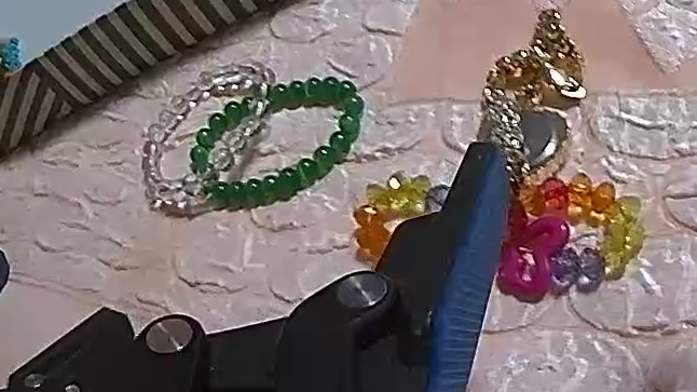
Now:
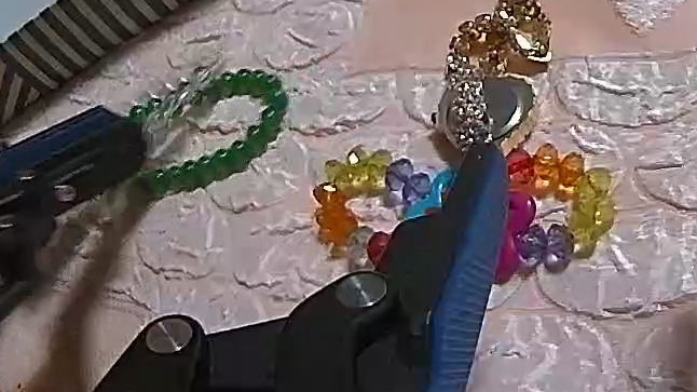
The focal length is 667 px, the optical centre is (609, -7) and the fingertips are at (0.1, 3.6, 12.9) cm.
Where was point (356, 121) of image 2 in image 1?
[395, 148]
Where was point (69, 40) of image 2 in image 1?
[105, 58]
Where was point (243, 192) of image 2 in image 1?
[283, 212]
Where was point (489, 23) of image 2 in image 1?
[524, 59]
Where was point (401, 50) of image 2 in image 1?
[440, 82]
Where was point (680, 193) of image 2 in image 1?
out of view
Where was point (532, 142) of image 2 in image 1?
[566, 171]
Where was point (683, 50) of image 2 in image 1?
out of view
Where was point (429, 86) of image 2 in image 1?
[467, 117]
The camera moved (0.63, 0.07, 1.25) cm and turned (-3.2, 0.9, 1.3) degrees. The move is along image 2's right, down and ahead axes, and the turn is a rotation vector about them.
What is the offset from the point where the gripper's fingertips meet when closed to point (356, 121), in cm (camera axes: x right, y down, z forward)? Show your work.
Match in image 1: (395, 148)
Lens distortion: too large to triangulate
Depth ≈ 18.7 cm
Right of the camera ≈ -7.6 cm
Down from the camera ≈ 3.8 cm
Offset = (right, down, depth) - fingertips = (-7.6, 3.8, 18.7) - (0.1, 3.6, 12.9) = (-7.7, 0.2, 5.8) cm
Is that point where the fingertips would close? no
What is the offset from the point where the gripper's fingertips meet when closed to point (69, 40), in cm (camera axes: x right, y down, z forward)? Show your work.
Match in image 1: (105, 58)
Lens distortion: too large to triangulate
Depth ≈ 21.0 cm
Right of the camera ≈ -22.5 cm
Down from the camera ≈ 1.9 cm
Offset = (right, down, depth) - fingertips = (-22.5, 1.9, 21.0) - (0.1, 3.6, 12.9) = (-22.6, -1.7, 8.1) cm
Is that point where the fingertips would close? no
